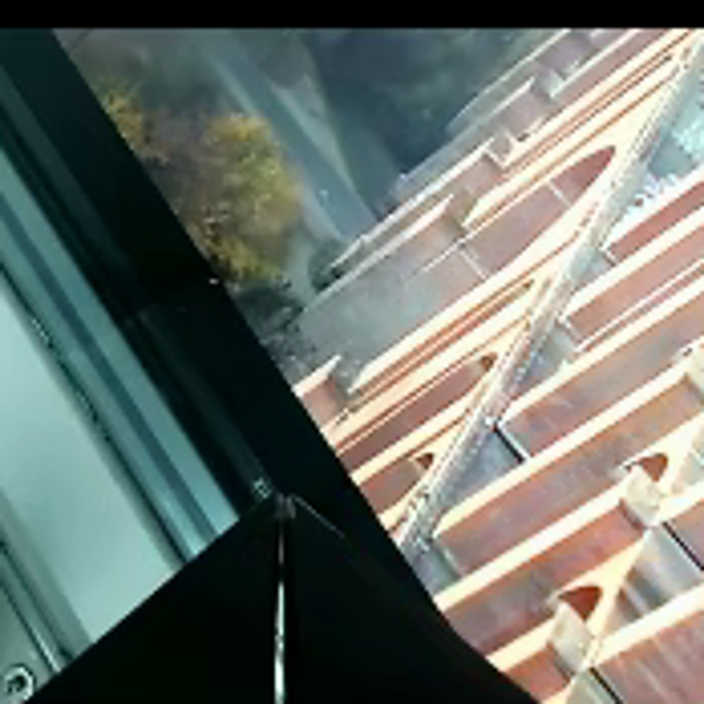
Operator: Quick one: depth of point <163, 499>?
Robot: 49.8 centimeters
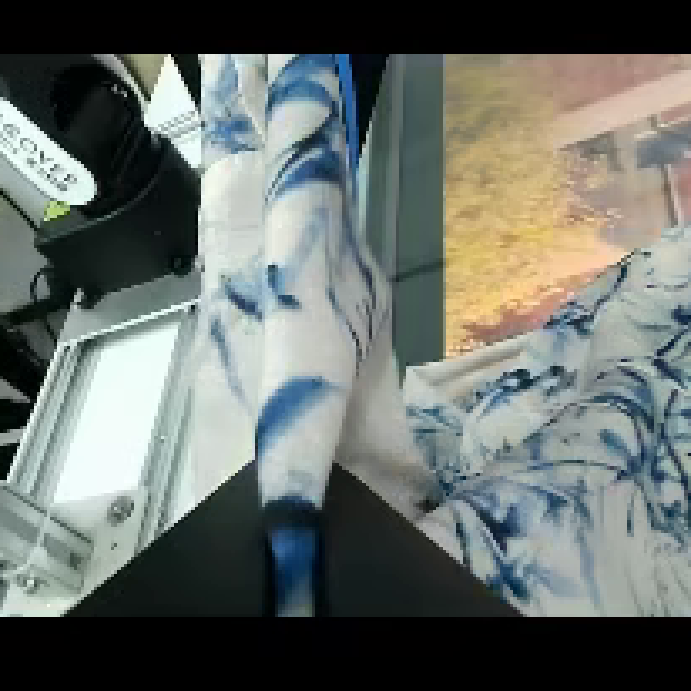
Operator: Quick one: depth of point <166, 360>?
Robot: 60.1 centimeters
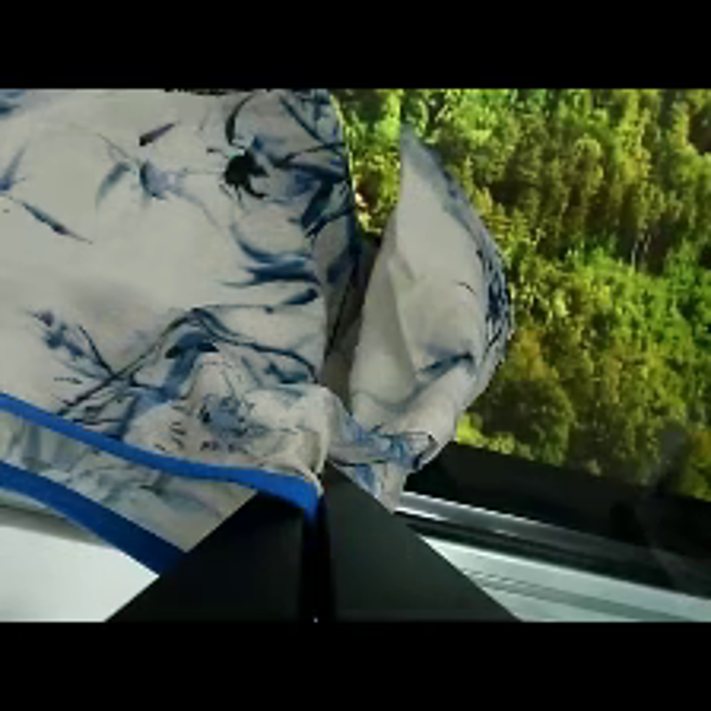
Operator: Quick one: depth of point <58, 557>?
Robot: 43.5 centimeters
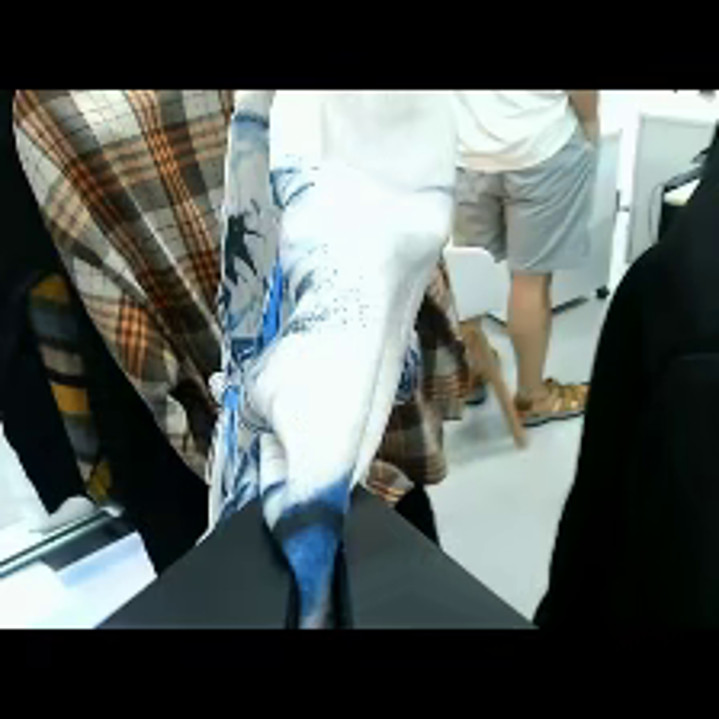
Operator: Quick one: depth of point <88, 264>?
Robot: 67.6 centimeters
